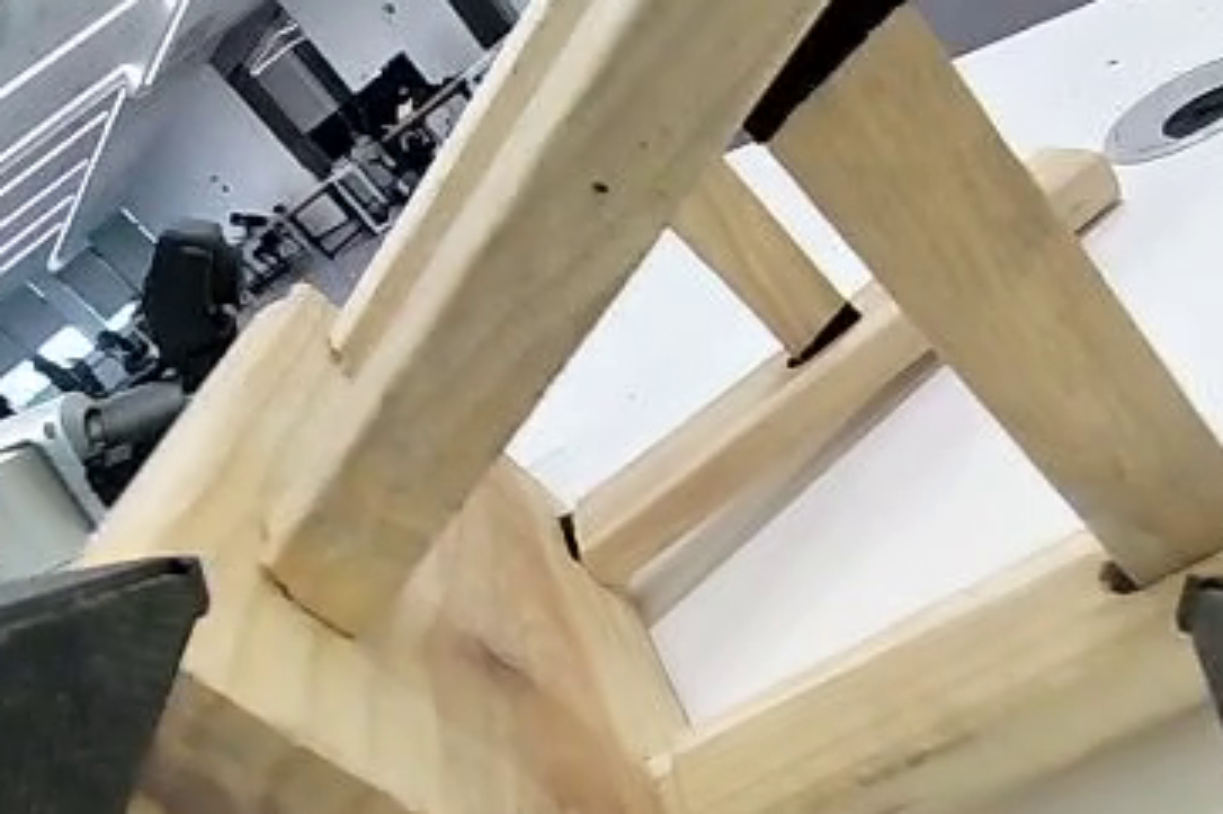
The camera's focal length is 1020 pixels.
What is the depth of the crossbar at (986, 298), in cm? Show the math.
Real span ≈ 2.5 cm
Edge pixels: (928, 340), (1077, 234)
Apparent span = √((1077 - 928)² + (340 - 234)²) = 183 px
Depth = focal length × real span / apparent span = 1020 × 2.5 / 183 = 13.9 cm
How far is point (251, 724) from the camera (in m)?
0.111
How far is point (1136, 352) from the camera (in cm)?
14.9
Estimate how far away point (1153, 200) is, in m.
0.312
